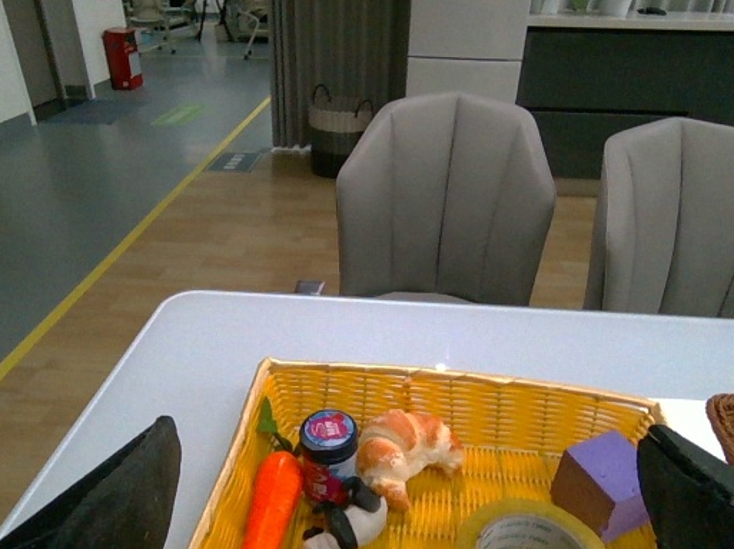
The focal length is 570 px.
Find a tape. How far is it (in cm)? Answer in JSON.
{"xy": [538, 531], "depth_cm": 43.7}
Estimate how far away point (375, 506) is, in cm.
45.4
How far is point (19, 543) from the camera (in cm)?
6.9
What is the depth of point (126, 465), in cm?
8.4
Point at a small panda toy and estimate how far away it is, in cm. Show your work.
Pixel: (354, 526)
Endpoints: (318, 503), (356, 548)
Span in the image = √((356 - 318)² + (548 - 503)²) = 59 px
Real span ≈ 4.6 cm
Depth = focal length · real span / span in the image = 570 · 4.6 / 59 = 44.4 cm
